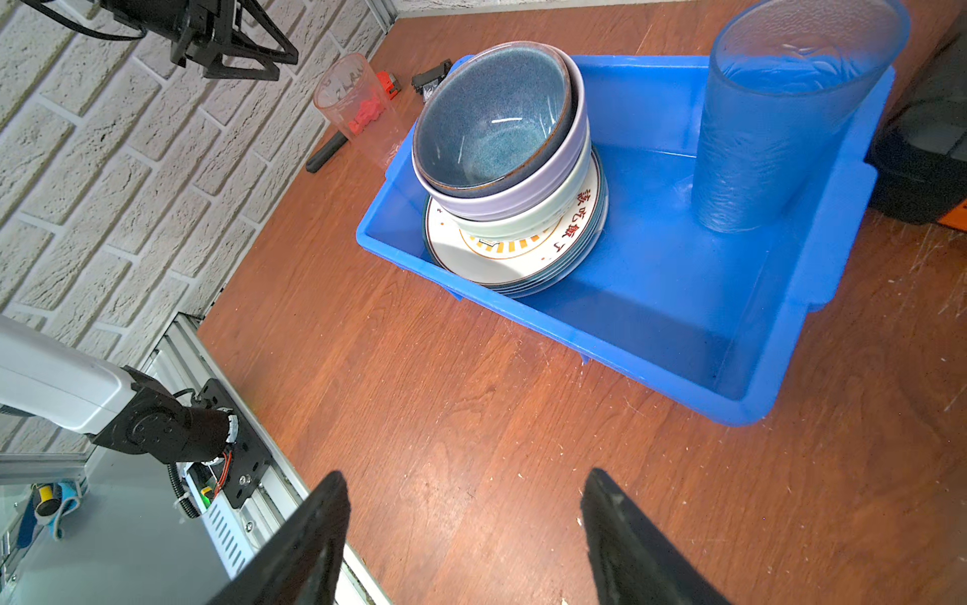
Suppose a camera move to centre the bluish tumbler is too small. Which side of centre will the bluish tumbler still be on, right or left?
Right
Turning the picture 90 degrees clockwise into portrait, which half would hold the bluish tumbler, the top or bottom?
Bottom
